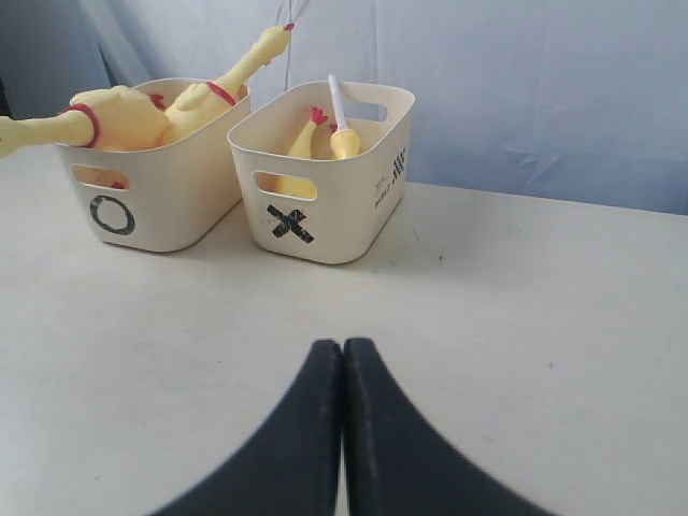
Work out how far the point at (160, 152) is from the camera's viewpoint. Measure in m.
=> approximately 0.591 meters
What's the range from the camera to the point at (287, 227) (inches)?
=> approximately 24.2 inches
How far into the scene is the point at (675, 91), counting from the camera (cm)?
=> approximately 73.0 centimeters
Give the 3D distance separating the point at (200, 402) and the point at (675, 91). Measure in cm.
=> approximately 72.2 centimeters
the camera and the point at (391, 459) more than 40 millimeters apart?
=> yes
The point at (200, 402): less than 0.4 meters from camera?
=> no
